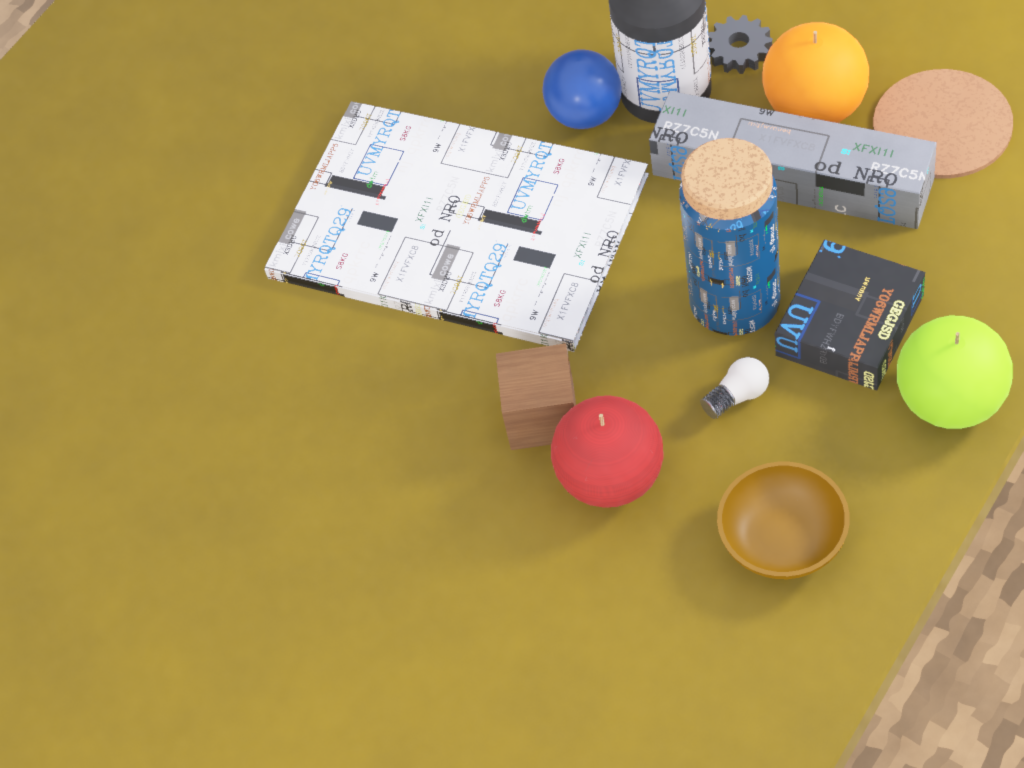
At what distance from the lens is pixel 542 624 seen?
1.328 meters

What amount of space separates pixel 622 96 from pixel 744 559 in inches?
15.53

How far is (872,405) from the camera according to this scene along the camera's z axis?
1385mm

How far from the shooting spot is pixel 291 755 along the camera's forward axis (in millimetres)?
1301

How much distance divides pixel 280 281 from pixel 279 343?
0.053 metres

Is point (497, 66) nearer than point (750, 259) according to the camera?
No

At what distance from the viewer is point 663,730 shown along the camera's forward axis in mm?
1279

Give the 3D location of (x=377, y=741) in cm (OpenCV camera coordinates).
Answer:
(-8.2, 21.9, 129.9)

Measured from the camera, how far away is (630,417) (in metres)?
1.330

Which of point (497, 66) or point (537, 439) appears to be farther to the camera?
point (497, 66)

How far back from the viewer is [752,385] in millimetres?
1379

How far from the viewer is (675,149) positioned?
1.478 meters

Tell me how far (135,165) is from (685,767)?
632mm

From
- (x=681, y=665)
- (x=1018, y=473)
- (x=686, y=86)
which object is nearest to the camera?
(x=681, y=665)

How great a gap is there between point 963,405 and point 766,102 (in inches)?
12.59

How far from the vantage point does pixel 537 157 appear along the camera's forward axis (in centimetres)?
152.0

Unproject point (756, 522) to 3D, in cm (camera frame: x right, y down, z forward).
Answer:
(15.5, 8.8, 134.4)
